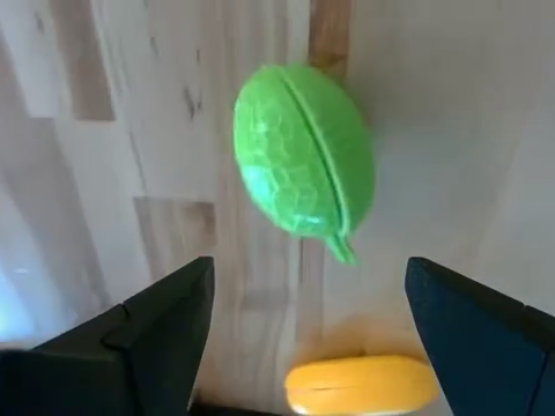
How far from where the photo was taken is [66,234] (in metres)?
0.219

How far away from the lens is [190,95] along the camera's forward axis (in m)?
0.163

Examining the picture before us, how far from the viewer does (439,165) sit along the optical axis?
16.1 centimetres

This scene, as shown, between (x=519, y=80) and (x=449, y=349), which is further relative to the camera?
(x=519, y=80)

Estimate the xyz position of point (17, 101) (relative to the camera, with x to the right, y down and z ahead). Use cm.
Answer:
(-12.3, -5.1, 17.9)

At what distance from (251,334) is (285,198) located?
13.8 cm

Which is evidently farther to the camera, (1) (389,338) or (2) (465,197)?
(1) (389,338)

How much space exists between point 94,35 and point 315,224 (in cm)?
12.1

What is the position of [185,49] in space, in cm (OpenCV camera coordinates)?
(-3.7, -6.5, 15.4)

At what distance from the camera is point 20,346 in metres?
0.287

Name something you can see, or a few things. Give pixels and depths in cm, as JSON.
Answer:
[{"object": "round ridged green toy fruit", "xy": [303, 164], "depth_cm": 12.2}]

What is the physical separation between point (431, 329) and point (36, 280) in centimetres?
24.8

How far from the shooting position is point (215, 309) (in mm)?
230

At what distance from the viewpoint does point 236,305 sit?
22.6 cm

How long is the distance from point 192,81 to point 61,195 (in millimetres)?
104

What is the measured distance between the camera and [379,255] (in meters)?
0.191

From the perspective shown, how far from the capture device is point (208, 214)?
0.642ft

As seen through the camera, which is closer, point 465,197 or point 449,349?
point 449,349
